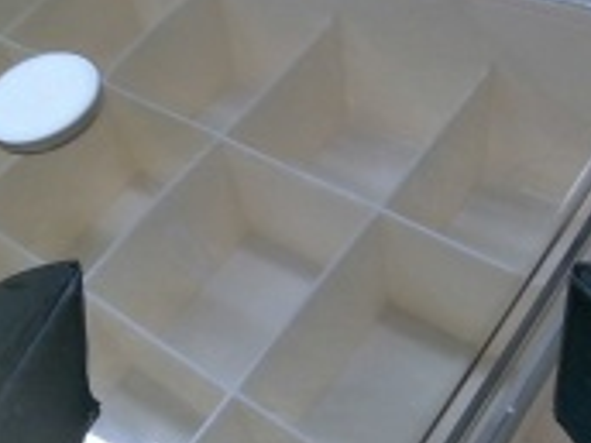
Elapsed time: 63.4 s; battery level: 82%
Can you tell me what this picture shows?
It shows a pale, translucent divided box seen from above, with a round white disc-like object at the left and dark gripper fingers at the lower edges.
What's the difference between how far the surface at (503,211) is and how far the point @ (42,104) is from the camera? [cm] Digits only.
4.9
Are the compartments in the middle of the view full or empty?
The compartments in the middle look empty.
So how far away from us is the surface at (582,63) in this picture? [cm] Digits only.
20.8
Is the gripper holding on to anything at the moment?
No, the gripper's fingers are apart with nothing held between them.
What's the depth of the surface at (548,283) in this frame? [cm] Digits only.
13.4
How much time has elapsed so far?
63.4 s
